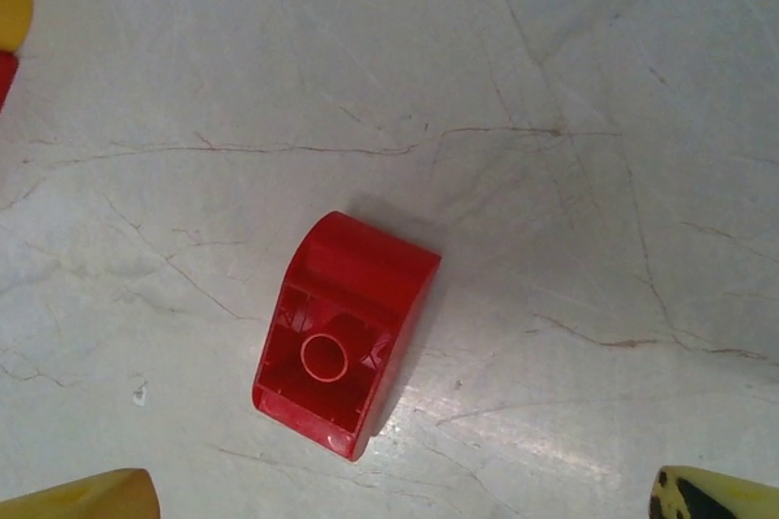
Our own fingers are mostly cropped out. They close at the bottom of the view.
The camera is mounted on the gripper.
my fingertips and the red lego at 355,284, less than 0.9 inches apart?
no
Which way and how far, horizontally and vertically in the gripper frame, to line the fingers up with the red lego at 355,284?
left 0.4 inches, up 0.9 inches
